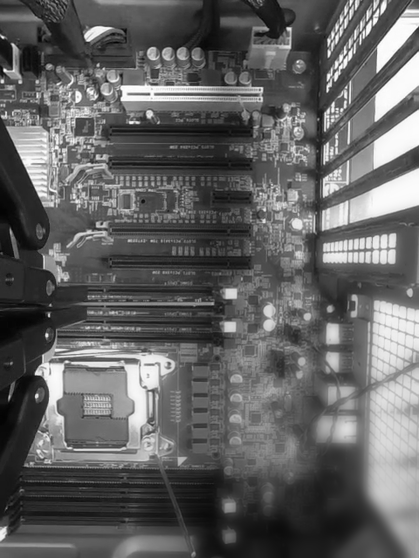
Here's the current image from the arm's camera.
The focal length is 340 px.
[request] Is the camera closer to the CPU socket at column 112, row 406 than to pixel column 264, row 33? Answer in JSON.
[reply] {"result": false}
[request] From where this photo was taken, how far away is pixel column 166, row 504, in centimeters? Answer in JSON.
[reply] {"result_cm": 22.9}
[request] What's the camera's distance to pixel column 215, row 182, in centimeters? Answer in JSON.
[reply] {"result_cm": 22.3}
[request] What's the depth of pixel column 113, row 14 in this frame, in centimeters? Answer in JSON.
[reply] {"result_cm": 19.5}
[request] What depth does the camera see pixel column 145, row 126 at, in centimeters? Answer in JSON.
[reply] {"result_cm": 21.4}
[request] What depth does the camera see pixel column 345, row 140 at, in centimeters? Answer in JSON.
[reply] {"result_cm": 22.2}
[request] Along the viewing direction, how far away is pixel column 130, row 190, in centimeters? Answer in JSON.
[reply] {"result_cm": 22.3}
